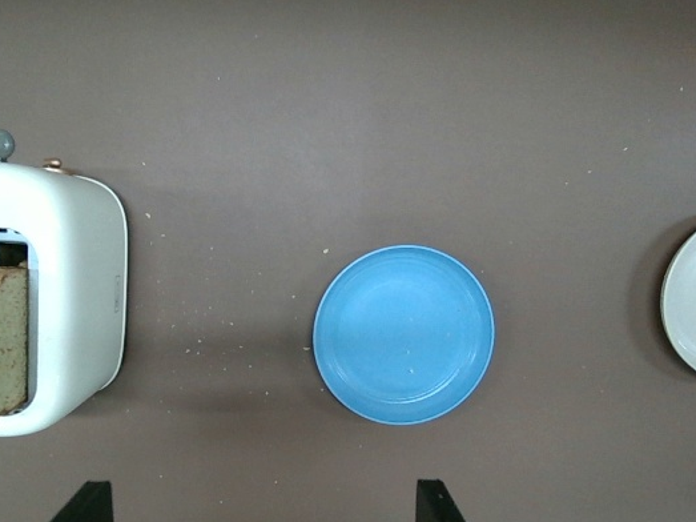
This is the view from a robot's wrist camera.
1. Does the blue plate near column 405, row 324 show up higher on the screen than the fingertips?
yes
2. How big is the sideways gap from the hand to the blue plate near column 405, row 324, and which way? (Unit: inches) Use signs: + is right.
+5.0
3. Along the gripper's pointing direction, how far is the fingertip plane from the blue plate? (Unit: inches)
16.2
